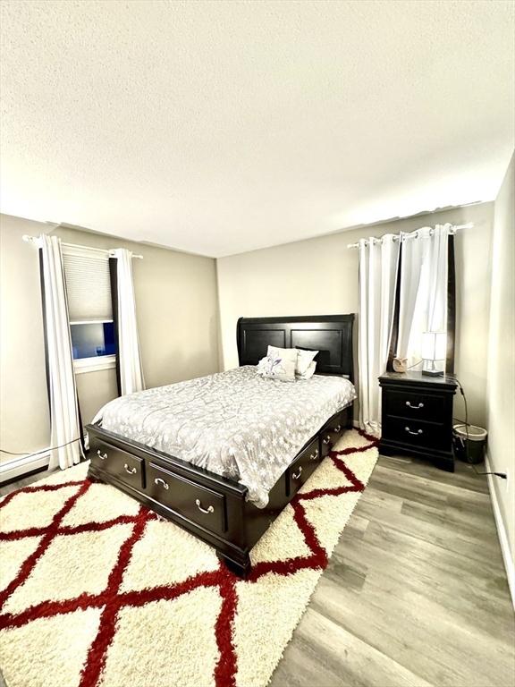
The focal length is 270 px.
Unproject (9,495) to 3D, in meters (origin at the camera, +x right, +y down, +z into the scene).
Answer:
(-2.11, 1.29, 2.31)

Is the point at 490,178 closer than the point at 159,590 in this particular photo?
No

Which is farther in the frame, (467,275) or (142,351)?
(142,351)

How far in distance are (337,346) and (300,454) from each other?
5.64ft

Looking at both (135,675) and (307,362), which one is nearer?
(135,675)

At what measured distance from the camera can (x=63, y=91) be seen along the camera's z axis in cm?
122

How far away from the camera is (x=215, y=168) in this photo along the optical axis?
1879 millimetres

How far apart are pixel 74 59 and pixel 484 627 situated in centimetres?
299

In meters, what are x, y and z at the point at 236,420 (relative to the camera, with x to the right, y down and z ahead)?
(-0.15, 0.54, 1.91)

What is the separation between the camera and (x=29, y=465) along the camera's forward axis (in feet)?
8.91

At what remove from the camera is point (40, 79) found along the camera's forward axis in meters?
1.15

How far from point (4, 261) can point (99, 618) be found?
2.96 meters

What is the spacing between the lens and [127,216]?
2680 mm

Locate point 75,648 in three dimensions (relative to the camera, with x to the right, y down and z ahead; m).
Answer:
(-0.80, 1.35, 1.20)

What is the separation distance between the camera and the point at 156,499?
1.98 meters

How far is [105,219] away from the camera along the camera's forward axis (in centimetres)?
276

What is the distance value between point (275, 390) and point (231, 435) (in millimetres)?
1118

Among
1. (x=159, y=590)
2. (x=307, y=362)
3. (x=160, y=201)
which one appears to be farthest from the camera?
(x=307, y=362)

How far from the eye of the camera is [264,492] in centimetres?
159

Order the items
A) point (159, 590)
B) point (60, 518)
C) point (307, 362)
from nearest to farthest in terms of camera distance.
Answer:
point (159, 590), point (60, 518), point (307, 362)

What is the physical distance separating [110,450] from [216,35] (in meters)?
2.58

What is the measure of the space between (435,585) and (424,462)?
1.37 metres

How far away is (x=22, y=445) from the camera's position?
106 inches
